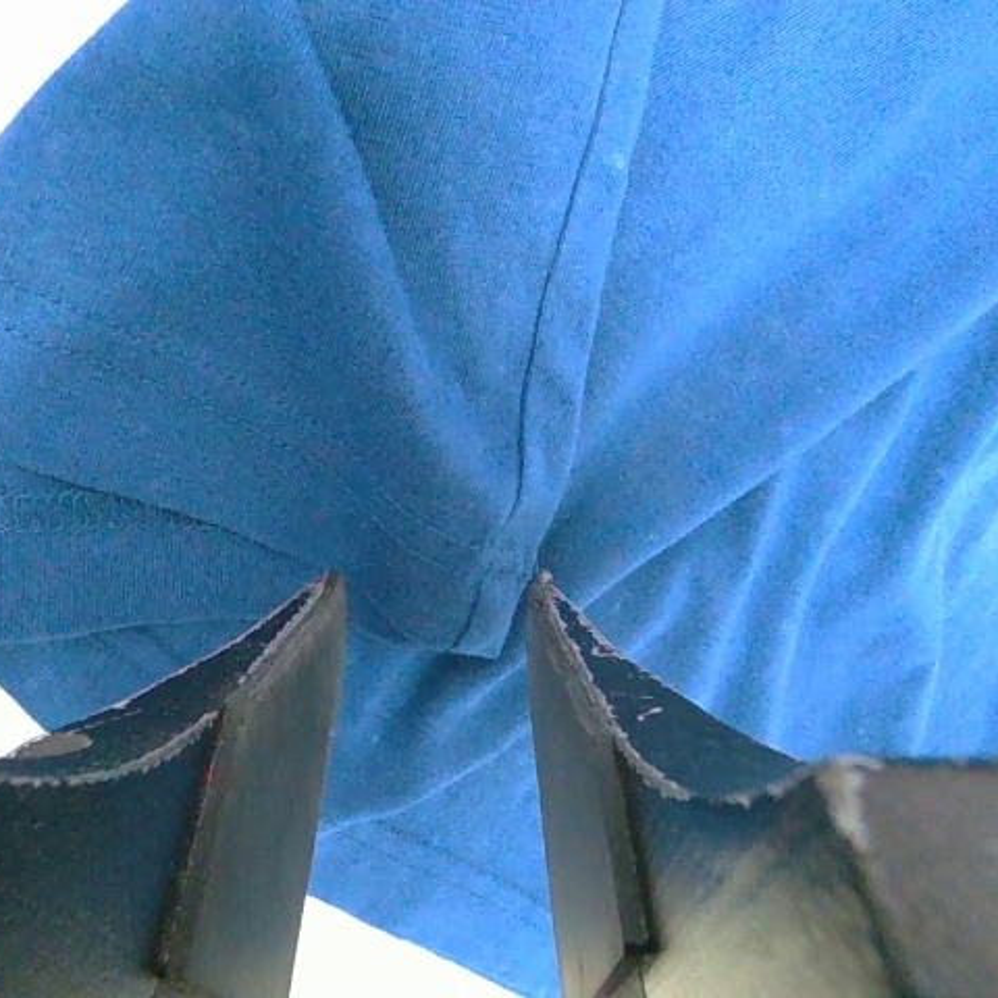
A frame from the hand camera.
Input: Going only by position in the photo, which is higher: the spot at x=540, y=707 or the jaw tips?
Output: the jaw tips
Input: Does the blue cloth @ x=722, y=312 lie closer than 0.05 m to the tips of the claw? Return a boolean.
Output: false
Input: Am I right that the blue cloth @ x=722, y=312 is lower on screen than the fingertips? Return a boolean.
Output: false
